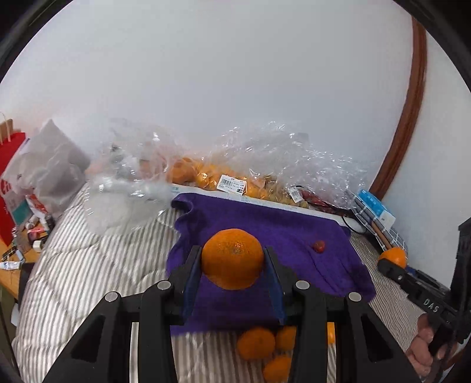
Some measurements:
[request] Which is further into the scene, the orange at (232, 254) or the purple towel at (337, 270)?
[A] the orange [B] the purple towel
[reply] [B]
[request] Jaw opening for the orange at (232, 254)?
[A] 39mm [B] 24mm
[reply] [A]
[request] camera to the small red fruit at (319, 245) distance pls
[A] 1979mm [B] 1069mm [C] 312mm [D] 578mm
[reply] [C]
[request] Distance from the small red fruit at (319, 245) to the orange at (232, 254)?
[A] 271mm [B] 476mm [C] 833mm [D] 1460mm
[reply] [A]
